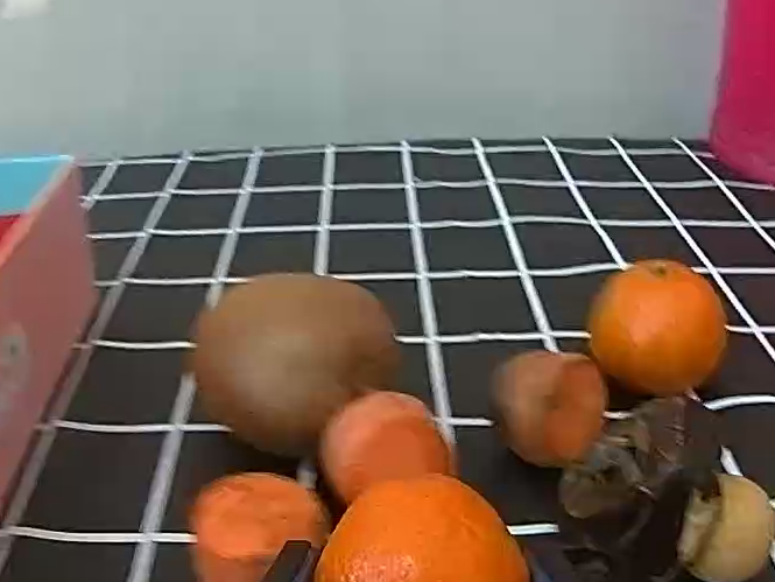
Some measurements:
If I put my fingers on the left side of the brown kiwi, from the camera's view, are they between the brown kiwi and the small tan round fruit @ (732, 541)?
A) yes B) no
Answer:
B
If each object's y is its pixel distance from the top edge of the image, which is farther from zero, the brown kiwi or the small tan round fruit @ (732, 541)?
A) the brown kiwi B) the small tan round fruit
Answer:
B
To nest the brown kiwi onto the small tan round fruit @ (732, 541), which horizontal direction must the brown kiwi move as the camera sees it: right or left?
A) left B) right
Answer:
B
